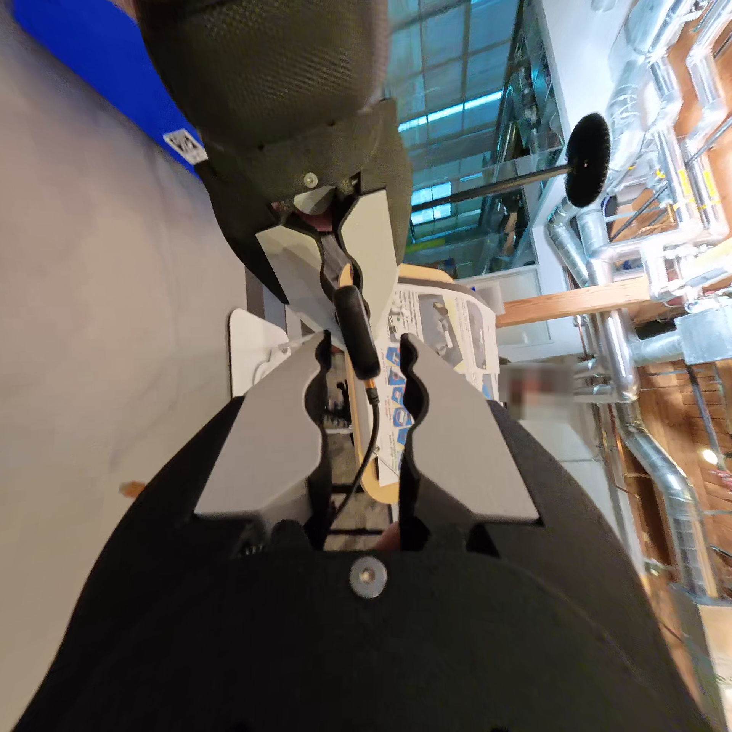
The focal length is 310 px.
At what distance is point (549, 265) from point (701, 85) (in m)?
1.809

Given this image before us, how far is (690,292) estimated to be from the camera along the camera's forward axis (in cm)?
209.1

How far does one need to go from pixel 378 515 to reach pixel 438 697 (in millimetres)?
4395

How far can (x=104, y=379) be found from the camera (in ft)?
0.836

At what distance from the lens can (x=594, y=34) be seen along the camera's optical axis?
2.675 meters

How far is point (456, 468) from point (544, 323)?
4306 mm

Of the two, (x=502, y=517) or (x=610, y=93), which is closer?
(x=502, y=517)

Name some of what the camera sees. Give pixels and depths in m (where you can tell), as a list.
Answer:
- blue box (99, 79): 0.270 m
- copper plug (371, 386)

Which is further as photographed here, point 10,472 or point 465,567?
point 10,472

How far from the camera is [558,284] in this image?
372.1 centimetres

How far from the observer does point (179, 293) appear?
0.345 m

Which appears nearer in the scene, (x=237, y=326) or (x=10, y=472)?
(x=10, y=472)

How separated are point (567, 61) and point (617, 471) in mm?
4223

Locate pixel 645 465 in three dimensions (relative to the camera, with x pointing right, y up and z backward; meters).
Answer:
(2.489, -0.888, -2.737)

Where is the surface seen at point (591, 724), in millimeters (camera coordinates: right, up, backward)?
(27, -43, -37)

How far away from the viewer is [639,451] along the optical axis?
2.796m

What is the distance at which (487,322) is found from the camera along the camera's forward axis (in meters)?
0.633

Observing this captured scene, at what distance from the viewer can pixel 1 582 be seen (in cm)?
18.3
